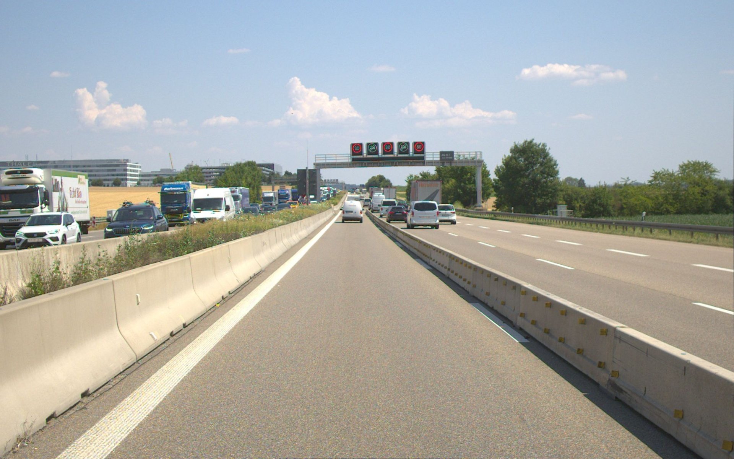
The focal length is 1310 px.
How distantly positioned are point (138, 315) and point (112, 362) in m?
1.84

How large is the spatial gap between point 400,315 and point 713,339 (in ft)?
15.1

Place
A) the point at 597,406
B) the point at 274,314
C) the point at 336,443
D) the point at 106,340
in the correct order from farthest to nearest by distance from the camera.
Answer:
the point at 274,314, the point at 106,340, the point at 597,406, the point at 336,443

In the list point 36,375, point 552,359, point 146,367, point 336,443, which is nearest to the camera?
point 336,443

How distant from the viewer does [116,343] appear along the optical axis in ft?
38.5

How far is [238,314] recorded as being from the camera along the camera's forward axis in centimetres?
1813

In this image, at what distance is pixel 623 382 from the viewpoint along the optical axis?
10387 mm

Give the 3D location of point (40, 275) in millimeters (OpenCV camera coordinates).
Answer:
(-5303, 825, 21419)

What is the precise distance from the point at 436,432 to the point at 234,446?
140cm

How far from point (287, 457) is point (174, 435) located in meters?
1.09

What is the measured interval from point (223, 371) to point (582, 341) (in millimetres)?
3479

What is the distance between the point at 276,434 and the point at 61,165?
2168 inches

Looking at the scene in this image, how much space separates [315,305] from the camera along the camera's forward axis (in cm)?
1989

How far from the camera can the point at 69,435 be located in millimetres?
8632

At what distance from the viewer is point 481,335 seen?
15.4m

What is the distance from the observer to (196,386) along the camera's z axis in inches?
432

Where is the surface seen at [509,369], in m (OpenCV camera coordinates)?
(1.36, 1.35, 12.26)

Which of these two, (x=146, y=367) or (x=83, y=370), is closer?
(x=83, y=370)

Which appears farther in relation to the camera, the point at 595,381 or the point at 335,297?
the point at 335,297

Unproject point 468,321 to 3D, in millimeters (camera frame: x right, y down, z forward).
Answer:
(1366, 1267, 17211)

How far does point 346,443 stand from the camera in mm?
8400

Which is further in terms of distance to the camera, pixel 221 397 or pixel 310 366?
pixel 310 366

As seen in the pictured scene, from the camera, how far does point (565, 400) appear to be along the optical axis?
33.9ft
